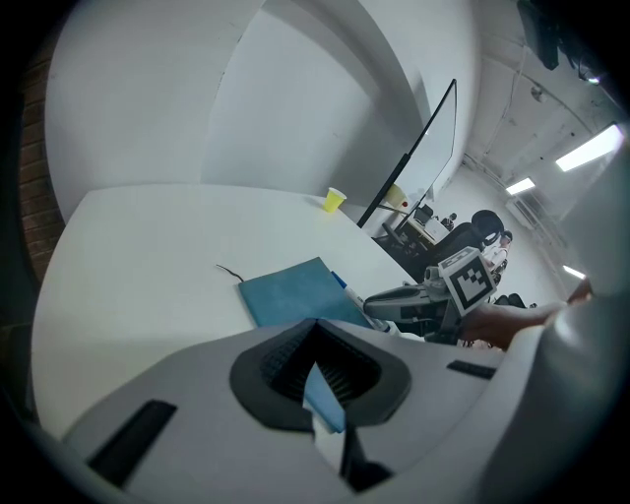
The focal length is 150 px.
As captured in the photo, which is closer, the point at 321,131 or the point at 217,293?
the point at 217,293

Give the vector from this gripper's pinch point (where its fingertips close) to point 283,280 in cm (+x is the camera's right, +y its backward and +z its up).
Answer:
(-5.2, -10.3, 0.8)

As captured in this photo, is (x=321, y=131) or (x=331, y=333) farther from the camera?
(x=321, y=131)

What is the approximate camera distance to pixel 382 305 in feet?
0.658

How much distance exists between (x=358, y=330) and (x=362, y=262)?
318mm

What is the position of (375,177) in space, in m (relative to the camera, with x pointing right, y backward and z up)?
(0.530, -1.154, 0.618)

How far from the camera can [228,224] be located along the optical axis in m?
0.259

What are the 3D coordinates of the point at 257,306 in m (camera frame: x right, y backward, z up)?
(-0.069, -0.169, -0.071)

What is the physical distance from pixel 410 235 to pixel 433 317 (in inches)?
108.79

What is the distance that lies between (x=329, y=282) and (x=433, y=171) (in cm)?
158.1

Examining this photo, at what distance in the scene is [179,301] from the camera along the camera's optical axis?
13.0 centimetres

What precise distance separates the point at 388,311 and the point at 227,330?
0.210 metres

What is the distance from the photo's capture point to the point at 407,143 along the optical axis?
1028mm

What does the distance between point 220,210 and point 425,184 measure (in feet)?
5.517

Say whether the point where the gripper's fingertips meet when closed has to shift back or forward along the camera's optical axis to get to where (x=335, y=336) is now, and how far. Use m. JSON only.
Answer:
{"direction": "back", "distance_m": 0.026}

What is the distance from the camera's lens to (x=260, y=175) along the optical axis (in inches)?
23.02

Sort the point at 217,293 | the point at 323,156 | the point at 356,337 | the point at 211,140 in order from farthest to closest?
1. the point at 323,156
2. the point at 211,140
3. the point at 217,293
4. the point at 356,337

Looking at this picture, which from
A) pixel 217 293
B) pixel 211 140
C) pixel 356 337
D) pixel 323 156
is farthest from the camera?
pixel 323 156

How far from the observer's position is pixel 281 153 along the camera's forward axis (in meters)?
0.563

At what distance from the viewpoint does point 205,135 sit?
23.9 cm

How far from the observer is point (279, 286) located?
0.664 feet

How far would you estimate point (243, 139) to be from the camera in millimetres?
431

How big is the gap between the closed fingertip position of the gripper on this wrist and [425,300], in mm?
156

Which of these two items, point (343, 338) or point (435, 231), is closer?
point (343, 338)

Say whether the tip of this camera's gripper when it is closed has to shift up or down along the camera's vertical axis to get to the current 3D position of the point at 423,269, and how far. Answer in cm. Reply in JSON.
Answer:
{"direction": "down", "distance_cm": 7.7}

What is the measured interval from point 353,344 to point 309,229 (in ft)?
1.084

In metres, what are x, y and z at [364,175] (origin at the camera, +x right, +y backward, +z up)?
(0.391, -1.045, 0.569)
